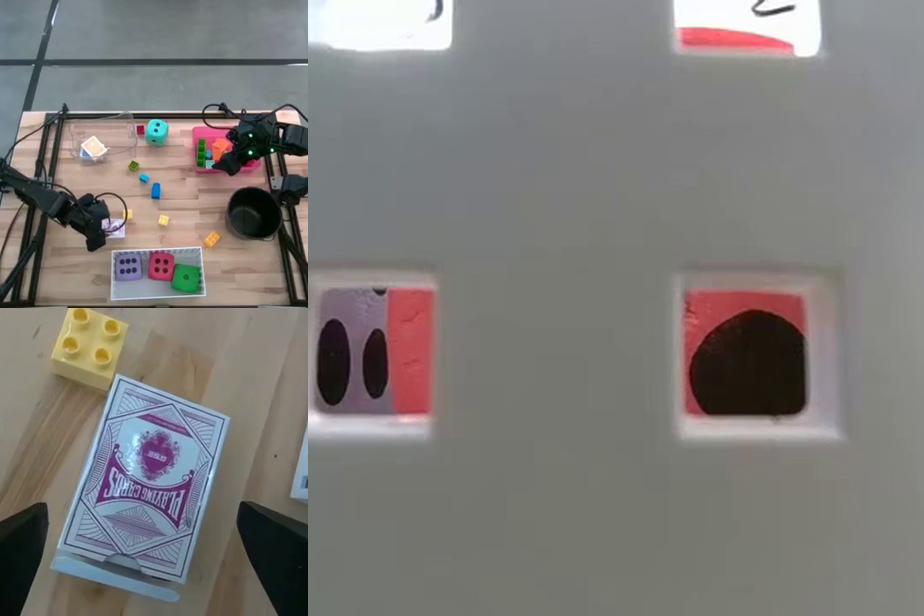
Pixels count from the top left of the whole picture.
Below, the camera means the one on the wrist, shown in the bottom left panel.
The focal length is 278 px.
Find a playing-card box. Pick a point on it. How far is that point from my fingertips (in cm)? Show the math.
Where the fingertips would meet: pixel (146, 513), depth ≈ 11.0 cm
Playing-card box: pixel (145, 486), depth ≈ 13.6 cm
Forward = object depth - fingertip depth = 13.6 - 11.0 = 2.6 cm
Right of the fingertips ≈ 0.2 cm
Down from the fingertips ≈ -0.8 cm
Total distance = √(forward² + right² + down²) = √(2.6² + 0.2² + (-0.8)²) = 2.7 cm
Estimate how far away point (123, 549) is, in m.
0.131
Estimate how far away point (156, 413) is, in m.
0.139
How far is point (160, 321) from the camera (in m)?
0.164
